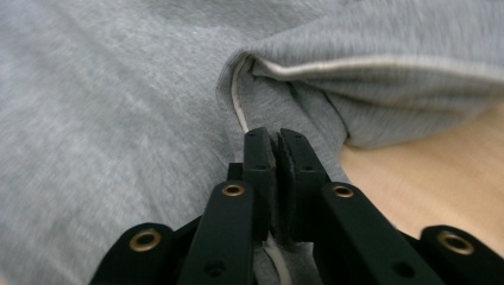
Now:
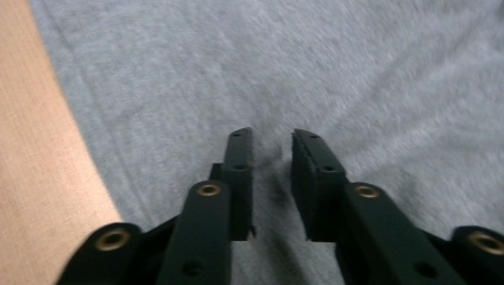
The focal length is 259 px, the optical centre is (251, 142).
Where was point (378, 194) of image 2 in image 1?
on the gripper
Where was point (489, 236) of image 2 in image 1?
on the gripper
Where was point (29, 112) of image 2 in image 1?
out of view
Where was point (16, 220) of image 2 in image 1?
out of view
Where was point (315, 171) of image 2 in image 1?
on the gripper
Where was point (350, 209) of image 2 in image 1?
on the gripper
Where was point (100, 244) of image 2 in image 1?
on the gripper
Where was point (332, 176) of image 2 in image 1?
on the gripper
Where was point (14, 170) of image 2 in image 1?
out of view
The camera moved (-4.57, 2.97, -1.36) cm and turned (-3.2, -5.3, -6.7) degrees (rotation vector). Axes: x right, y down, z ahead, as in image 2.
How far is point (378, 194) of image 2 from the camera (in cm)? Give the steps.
Same point in image 1: it moves with the camera, so can't triangulate
Depth by eye ≈ 7.0 cm
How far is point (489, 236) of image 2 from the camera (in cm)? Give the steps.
Same point in image 1: it moves with the camera, so can't triangulate
Depth by eye ≈ 6.0 cm
